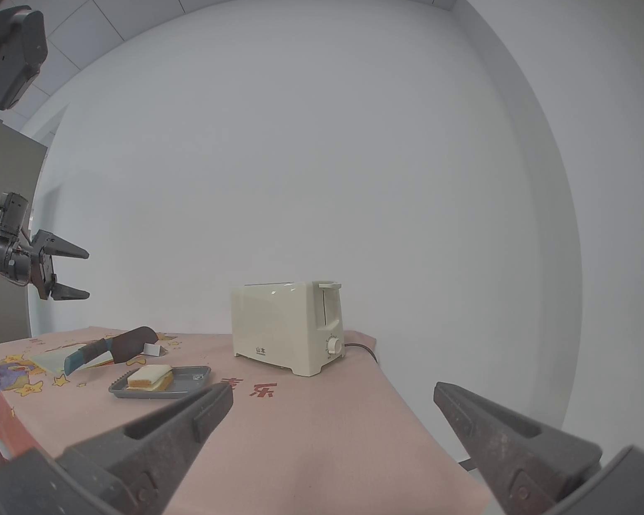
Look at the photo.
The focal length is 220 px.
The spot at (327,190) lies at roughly 68.4 cm from the camera.
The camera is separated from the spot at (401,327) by 61.6 cm.
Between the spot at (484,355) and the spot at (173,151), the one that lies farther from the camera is the spot at (173,151).
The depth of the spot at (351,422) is 20.3 cm.
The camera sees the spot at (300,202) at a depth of 68.5 cm.
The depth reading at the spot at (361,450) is 15.6 cm.
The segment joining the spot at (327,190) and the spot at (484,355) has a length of 77.6 cm.
